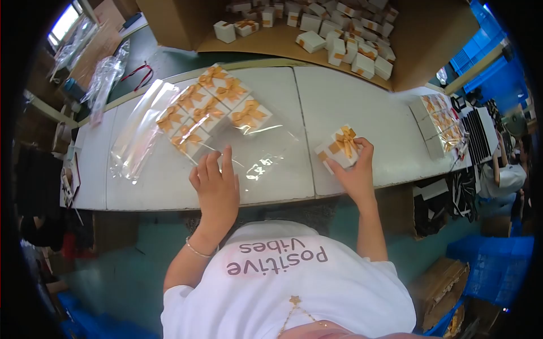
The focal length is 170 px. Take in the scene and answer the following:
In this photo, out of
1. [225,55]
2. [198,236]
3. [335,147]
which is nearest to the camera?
[198,236]

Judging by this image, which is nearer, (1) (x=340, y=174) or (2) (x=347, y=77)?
(1) (x=340, y=174)

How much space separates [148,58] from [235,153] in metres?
0.67

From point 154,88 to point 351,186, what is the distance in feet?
2.15

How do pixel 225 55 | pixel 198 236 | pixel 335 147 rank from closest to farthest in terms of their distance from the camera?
pixel 198 236 < pixel 335 147 < pixel 225 55

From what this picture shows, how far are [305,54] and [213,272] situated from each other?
61.6 centimetres

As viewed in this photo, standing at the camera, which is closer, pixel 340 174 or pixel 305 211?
pixel 340 174

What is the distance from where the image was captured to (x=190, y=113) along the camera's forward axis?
0.34 metres

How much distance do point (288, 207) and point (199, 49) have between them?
669mm

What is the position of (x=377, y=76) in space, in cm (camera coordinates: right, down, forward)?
(34.1, -32.6, 45.5)

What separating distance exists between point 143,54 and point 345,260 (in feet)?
3.44

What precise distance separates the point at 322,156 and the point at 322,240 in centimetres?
17.9

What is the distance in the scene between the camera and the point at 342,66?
1.519 ft

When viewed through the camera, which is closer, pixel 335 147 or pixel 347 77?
pixel 335 147

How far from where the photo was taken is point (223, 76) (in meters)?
0.36

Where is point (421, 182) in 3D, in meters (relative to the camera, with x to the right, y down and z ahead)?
(0.784, 0.056, 0.701)

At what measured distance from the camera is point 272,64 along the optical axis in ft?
1.51

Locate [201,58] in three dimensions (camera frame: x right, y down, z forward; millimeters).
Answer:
(-265, -399, 468)

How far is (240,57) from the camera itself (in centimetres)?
46.3

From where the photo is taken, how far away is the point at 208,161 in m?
0.26

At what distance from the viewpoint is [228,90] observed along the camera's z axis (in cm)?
35.4

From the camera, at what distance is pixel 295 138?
0.42m

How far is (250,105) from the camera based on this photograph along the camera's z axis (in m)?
0.35
